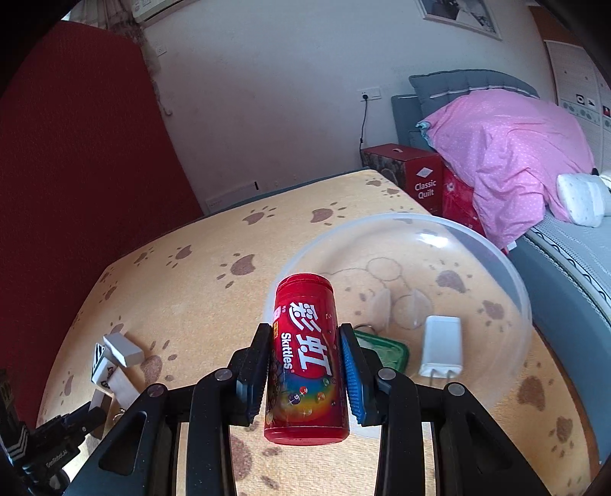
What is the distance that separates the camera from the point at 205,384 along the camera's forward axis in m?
0.071

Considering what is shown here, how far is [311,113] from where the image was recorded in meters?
1.298

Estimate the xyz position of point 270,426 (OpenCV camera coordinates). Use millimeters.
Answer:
(-14, 61, 76)

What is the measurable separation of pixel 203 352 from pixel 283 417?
0.546 ft

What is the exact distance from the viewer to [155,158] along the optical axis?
100.6 cm

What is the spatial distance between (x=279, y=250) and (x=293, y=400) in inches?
9.55

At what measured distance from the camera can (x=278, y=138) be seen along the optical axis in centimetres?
137.1

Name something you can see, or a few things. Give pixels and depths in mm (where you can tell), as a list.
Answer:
- green-lidded box (385, 348): 149 mm
- white charger plug (441, 345): 137 mm
- clear plastic bowl (508, 274)

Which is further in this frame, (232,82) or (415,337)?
(232,82)

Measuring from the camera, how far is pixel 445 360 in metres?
0.127

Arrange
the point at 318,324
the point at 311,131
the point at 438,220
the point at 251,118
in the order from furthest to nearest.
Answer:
1. the point at 311,131
2. the point at 251,118
3. the point at 438,220
4. the point at 318,324

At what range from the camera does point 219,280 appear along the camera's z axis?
0.969ft

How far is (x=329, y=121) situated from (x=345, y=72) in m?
0.390

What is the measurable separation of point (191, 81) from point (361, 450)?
5.920 ft

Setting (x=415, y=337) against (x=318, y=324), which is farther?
(x=415, y=337)

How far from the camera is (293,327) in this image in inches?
4.18

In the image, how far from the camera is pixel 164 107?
3.575 feet

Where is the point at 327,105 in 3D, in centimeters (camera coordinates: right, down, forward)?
(13.8, -107.2, 127.5)
